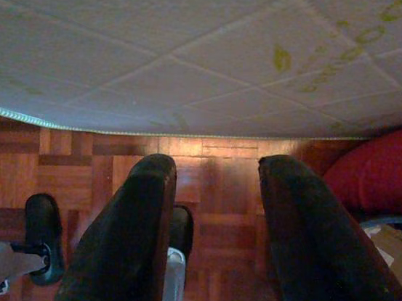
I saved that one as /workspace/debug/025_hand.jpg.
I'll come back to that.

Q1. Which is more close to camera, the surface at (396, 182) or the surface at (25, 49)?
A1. the surface at (25, 49)

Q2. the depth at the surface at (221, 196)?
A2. 66.3 centimeters

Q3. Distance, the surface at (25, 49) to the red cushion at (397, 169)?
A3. 42.0 centimeters

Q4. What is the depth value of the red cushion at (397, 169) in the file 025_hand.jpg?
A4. 36.4 centimeters

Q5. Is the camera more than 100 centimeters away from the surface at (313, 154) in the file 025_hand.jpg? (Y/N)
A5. N

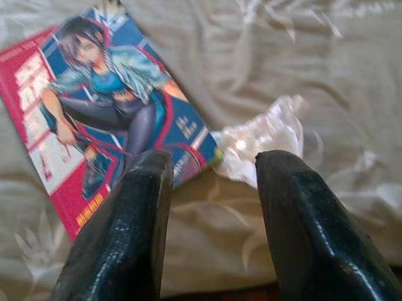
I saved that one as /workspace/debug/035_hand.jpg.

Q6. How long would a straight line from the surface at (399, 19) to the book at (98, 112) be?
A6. 33.6 centimeters

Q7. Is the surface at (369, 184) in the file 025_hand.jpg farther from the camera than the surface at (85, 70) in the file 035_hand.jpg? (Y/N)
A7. Y

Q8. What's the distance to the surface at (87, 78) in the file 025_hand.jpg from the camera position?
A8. 26.9 centimeters

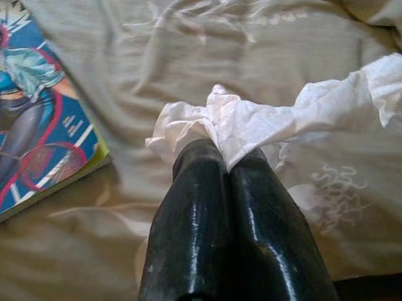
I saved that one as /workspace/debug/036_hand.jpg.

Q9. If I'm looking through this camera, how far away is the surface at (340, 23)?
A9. 32.7 centimeters

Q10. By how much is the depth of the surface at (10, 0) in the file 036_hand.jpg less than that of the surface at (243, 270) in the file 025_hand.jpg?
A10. 35.5 centimeters

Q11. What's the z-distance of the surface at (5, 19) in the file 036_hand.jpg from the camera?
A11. 28.2 centimeters

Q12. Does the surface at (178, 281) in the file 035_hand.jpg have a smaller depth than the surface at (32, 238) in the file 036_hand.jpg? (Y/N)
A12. N

